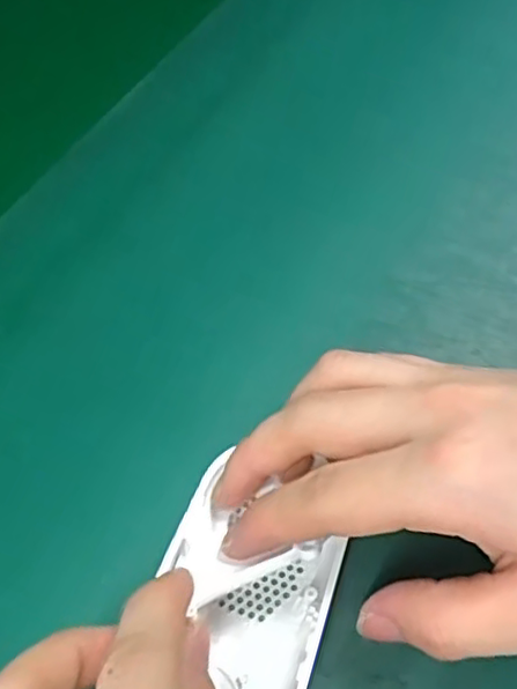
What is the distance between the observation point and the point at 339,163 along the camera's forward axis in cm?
31.9

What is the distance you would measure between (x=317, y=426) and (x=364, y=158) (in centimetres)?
16.6

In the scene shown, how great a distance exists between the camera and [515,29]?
334 mm

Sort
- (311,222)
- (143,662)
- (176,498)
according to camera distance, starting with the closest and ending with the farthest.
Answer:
(143,662) → (176,498) → (311,222)

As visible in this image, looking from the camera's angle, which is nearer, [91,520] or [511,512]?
[511,512]

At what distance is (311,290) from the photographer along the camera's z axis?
0.949ft

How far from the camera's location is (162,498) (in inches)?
10.83

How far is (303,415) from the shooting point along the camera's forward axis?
8.09 inches

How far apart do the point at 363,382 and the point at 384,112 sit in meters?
0.177

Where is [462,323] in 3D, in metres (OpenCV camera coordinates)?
(0.085, -0.009, 0.273)

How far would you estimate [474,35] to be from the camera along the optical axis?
0.342 m

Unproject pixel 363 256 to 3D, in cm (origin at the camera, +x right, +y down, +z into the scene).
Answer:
(4.7, -4.0, 29.4)

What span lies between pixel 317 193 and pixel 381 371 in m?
0.129

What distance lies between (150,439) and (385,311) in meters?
0.107

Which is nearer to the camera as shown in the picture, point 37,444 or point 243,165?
point 37,444

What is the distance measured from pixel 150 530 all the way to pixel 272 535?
8.4 cm

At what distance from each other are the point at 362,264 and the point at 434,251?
32mm

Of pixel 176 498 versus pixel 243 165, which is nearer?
pixel 176 498

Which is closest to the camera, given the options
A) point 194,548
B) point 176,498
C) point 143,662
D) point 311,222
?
point 143,662

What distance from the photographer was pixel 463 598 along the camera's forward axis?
189 millimetres

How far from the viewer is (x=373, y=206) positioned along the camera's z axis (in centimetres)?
30.6

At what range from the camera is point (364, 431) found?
0.649 feet

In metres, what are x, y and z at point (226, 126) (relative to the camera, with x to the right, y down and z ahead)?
(-0.015, -0.107, 0.325)
